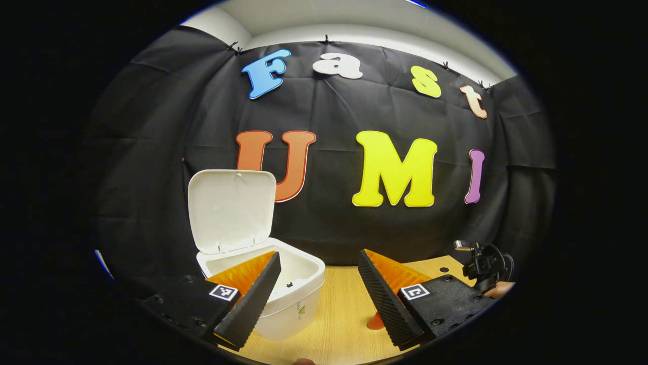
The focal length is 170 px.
depth from camera for the surface at [294, 217] About 22.9 inches
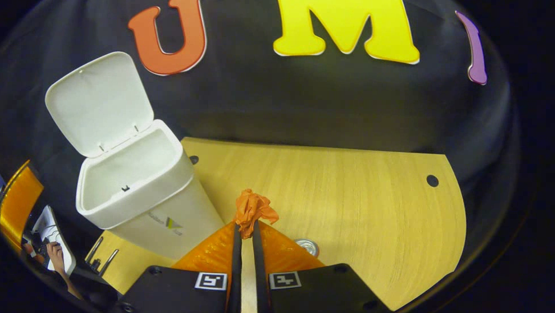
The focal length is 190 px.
depth from camera for the surface at [136, 175] About 13.4 inches
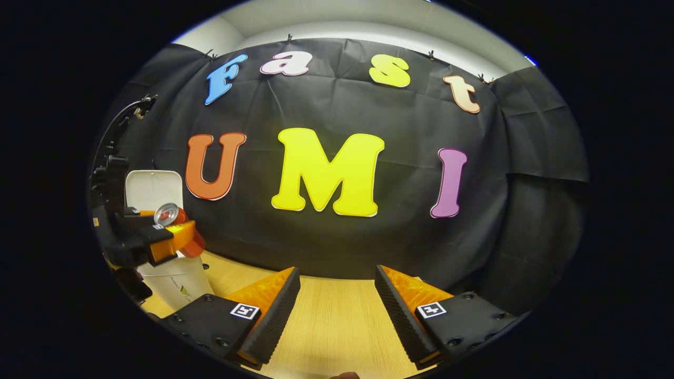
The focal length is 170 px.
depth from camera for the surface at [290, 196] About 23.3 inches
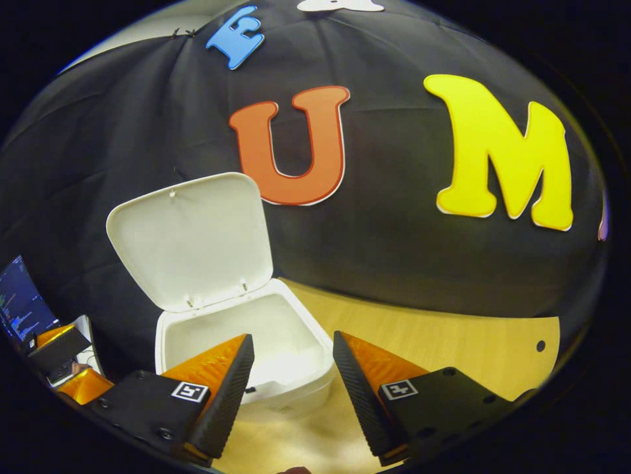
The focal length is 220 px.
depth from camera for the surface at [379, 313] About 22.8 inches
